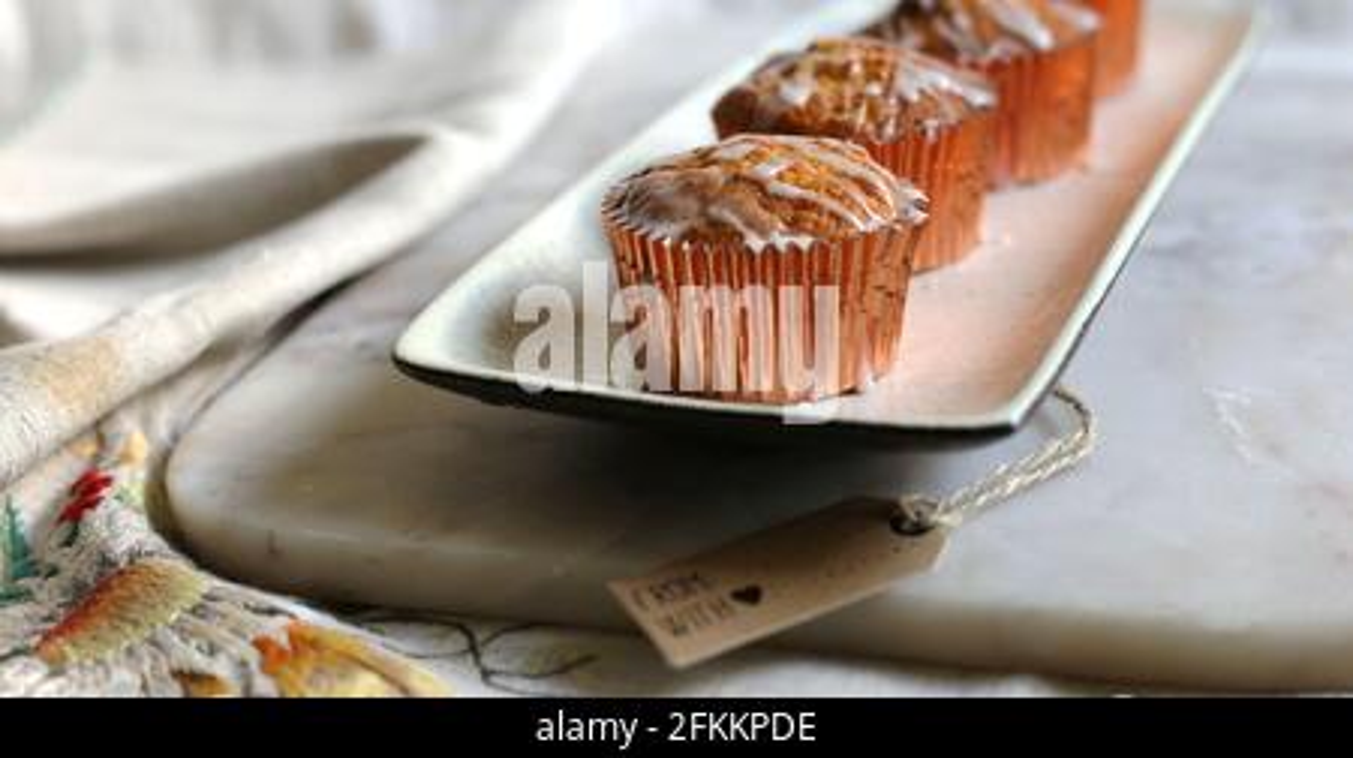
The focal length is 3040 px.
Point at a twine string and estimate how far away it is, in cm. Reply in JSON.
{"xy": [1005, 476], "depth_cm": 64.8}
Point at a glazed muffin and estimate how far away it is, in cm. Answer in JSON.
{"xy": [765, 266], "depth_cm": 66.8}
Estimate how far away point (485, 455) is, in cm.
67.6
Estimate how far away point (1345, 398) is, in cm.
68.5
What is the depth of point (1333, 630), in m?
0.601
